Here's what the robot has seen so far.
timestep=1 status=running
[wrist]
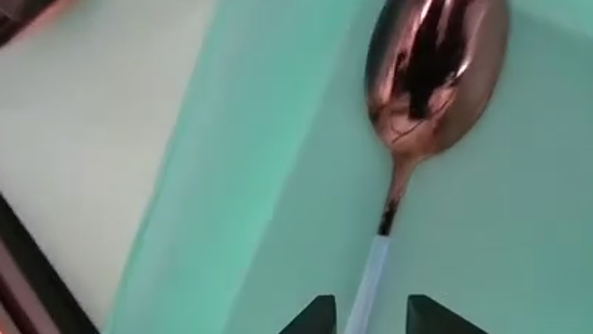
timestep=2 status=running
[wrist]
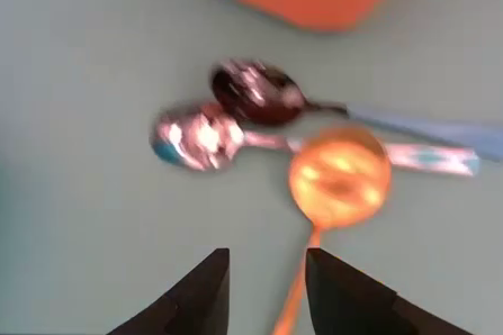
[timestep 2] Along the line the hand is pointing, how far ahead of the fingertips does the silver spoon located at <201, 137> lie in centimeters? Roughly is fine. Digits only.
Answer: 11
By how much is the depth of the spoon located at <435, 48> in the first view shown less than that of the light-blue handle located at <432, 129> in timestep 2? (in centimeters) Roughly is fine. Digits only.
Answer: 7
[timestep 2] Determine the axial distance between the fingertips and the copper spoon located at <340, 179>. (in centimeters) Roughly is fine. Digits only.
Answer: 9
